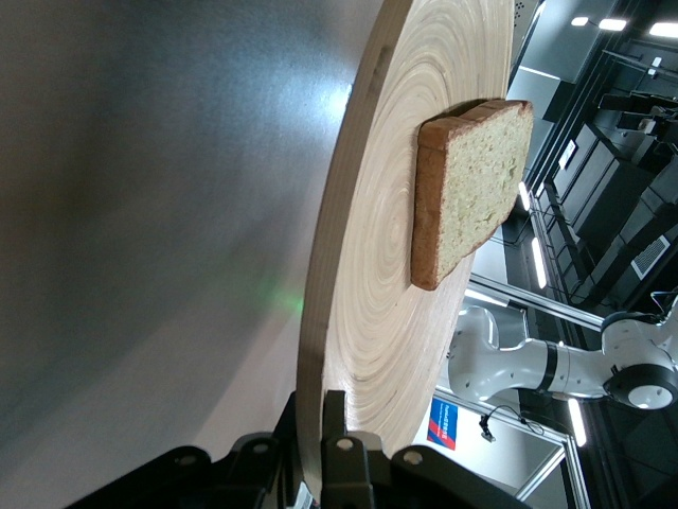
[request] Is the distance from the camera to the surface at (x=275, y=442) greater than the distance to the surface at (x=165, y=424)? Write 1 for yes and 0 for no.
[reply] 0
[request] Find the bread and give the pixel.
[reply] (x=471, y=180)
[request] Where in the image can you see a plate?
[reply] (x=392, y=287)
